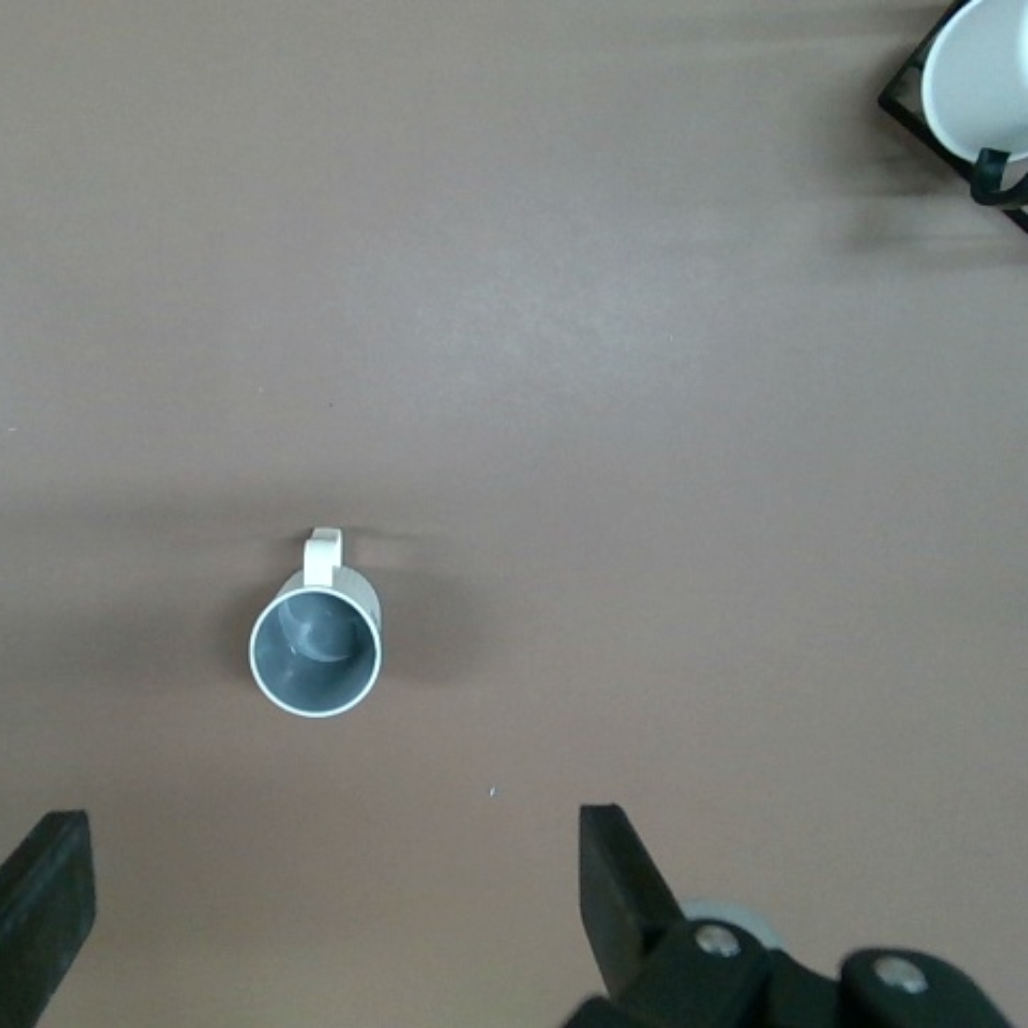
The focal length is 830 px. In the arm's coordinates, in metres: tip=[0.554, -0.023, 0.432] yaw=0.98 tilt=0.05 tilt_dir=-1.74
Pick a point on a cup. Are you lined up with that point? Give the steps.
Cup: pixel (320, 643)
Where the gripper would land: (397, 519)
Error right in the image ≈ -0.056 m
Error up in the image ≈ -0.089 m
Image right, in the arm's axes = (cos(yaw), sin(yaw)) = (cos(0.98), sin(0.98)) = (0.557, 0.830)
Image up, in the arm's axes = (-sin(yaw), cos(yaw)) = (-0.830, 0.557)
Move = error right × image right + error up × image up = -0.056 × (0.557, 0.830) + (-0.089) × (-0.830, 0.557) = (0.043, -0.096) m
Target = tip + move = (0.554, -0.023) + (0.043, -0.096) = (0.597, -0.119) m
Distance to move = √(0.043² + (-0.096)²) = 0.105 m
Lined up (within 0.02 m)? 0.105 ≥ 0.02, so no
